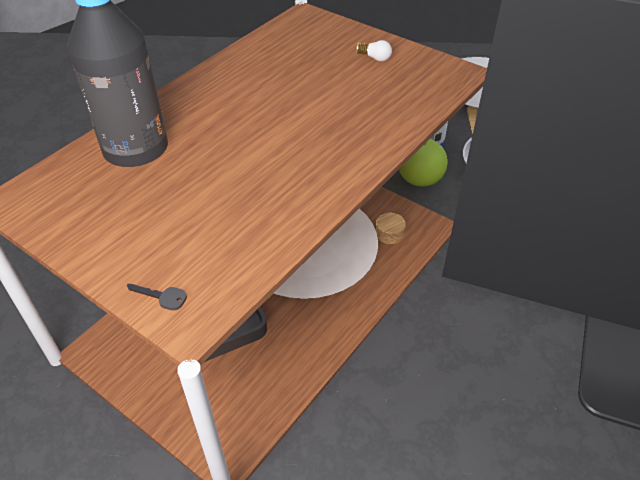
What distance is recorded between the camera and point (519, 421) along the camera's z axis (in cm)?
72.2

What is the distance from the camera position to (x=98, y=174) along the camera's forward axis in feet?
2.01

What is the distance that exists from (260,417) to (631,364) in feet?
1.49

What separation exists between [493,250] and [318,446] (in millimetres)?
297

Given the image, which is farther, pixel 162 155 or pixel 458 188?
pixel 458 188

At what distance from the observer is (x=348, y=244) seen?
2.931 ft

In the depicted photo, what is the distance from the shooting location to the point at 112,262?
53.6cm

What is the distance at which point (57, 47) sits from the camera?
4.234 ft

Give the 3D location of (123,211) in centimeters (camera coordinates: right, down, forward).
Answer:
(-18.2, -2.6, 57.8)

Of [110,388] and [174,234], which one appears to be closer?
[174,234]

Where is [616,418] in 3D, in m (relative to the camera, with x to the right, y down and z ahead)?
(0.339, 0.204, 0.713)

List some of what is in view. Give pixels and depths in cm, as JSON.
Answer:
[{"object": "cylinder", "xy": [390, 228], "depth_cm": 88.9}, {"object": "key", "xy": [164, 297], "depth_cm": 50.6}]

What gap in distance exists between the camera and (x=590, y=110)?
550 mm

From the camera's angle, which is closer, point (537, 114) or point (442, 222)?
point (537, 114)

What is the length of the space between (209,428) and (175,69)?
88.7 cm

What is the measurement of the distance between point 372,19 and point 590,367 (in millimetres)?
2524

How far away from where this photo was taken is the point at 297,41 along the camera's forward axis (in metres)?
0.79

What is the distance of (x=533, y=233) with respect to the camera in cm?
67.1
